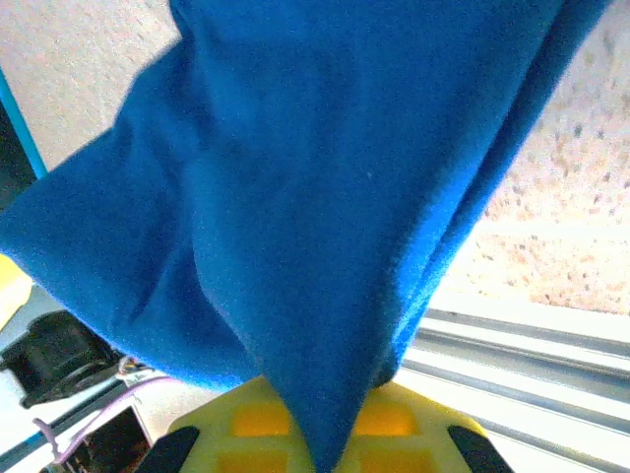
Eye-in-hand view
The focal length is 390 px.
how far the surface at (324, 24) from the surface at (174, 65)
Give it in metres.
0.112 m

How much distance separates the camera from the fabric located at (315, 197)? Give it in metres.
0.142 m

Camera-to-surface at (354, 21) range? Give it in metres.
0.169 m

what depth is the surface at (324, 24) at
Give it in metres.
0.179 m

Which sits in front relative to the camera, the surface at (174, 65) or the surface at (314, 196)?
the surface at (314, 196)

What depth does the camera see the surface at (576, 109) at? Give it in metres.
0.144 m

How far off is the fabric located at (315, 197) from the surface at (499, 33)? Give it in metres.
0.086 m

